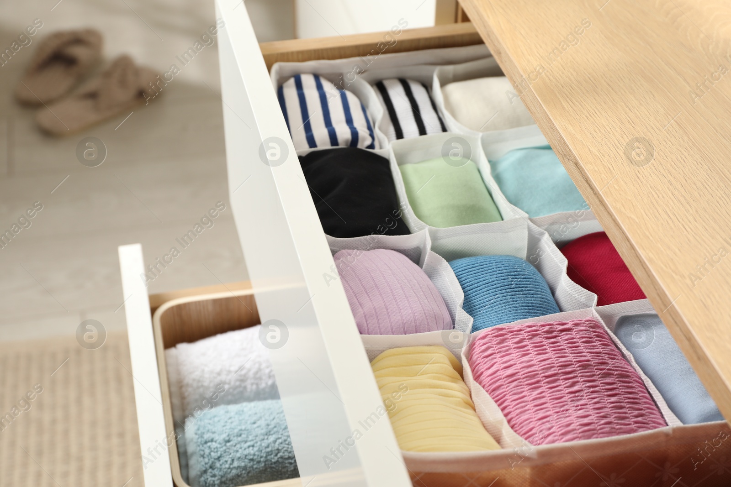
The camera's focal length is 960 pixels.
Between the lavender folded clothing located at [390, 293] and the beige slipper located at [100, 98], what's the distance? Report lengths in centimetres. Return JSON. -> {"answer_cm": 110.0}
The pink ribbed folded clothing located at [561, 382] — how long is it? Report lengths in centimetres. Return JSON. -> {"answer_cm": 15.6}
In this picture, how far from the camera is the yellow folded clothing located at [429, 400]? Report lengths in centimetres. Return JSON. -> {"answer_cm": 70.5}
